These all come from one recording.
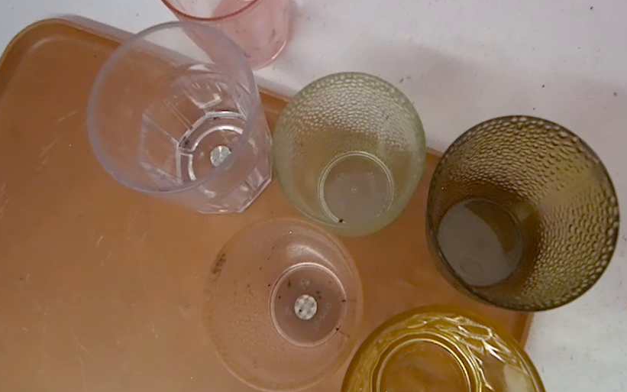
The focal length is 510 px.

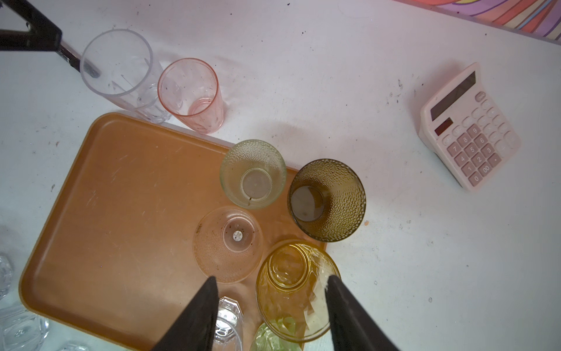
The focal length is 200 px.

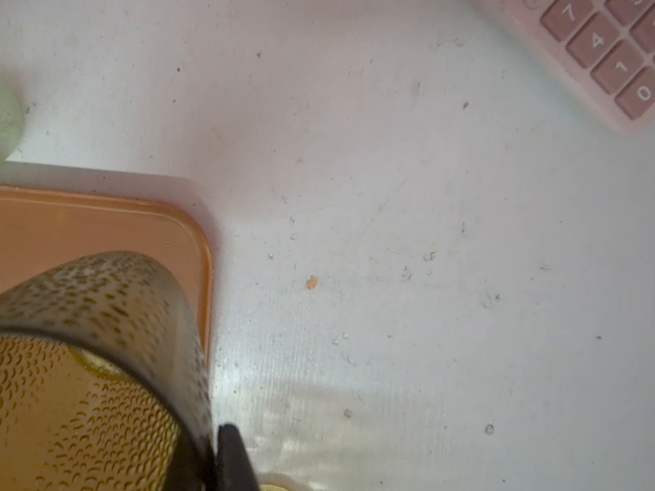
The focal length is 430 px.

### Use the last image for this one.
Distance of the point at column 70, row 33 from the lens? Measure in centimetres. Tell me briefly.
Maybe 19.3 cm.

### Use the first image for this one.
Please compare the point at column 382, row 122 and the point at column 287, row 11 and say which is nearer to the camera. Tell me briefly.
The point at column 382, row 122 sits closer.

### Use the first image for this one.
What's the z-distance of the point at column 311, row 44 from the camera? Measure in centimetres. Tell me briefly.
The depth is 34.7 cm.

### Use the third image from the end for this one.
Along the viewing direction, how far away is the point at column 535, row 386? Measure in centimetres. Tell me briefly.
Approximately 20.2 cm.

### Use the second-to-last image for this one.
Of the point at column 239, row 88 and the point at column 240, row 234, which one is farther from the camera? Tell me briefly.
The point at column 239, row 88 sits farther back.

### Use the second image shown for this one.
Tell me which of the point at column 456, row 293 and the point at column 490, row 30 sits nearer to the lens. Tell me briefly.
Closer: the point at column 456, row 293

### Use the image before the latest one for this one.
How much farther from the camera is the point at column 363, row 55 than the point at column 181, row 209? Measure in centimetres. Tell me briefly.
The gap is 5.1 cm.

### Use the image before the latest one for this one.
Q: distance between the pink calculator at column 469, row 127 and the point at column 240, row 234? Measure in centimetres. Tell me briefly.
36.8 cm

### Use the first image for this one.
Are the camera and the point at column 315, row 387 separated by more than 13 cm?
Yes

